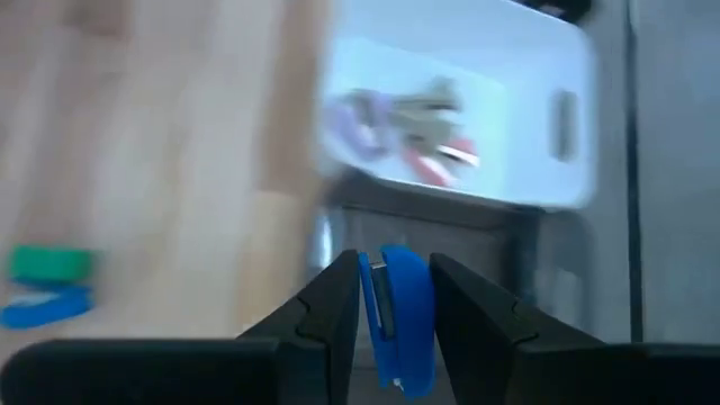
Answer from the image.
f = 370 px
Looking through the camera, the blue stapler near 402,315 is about 93 millimeters away.
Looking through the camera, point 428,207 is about 271 millimeters away.
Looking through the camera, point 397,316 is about 93 millimeters away.
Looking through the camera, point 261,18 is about 277 millimeters away.
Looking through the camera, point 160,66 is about 249 millimeters away.
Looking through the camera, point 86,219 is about 224 millimeters away.
